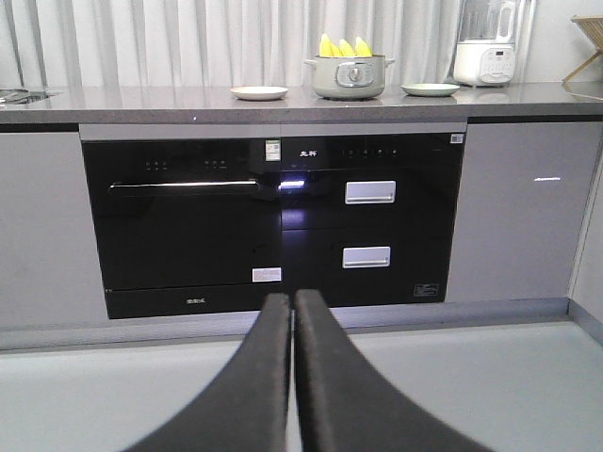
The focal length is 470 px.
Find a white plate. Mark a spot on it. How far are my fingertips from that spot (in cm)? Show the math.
Where the fingertips would meet: at (292, 323), depth ≈ 12.0 cm
White plate: at (248, 93), depth ≈ 150.8 cm
Ahead = object depth - fingertip depth = 150.8 - 12.0 = 138.8 cm
Right of the fingertips ≈ -14.0 cm
Down from the fingertips ≈ -39.4 cm
Total distance = sqrt(ahead^2 + right^2 + down^2) = sqrt(138.8^2 + (-14.0)^2 + (-39.4)^2) = 145.0 cm
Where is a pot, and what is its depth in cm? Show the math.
Pixel: (340, 77)
Edge pixels: (349, 57), (350, 98)
Span in the image = sqrt((350 - 349)^2 + (98 - 57)^2) = 41 px
True span ≈ 12.3 cm
Distance from the camera = focal length * true span / span in the image = 470 * 12.3 / 41 = 141.0 cm
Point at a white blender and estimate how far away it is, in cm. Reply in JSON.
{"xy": [484, 61], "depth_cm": 181.6}
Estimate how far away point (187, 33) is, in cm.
188.4
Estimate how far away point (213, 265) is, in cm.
155.3
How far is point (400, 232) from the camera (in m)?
1.587
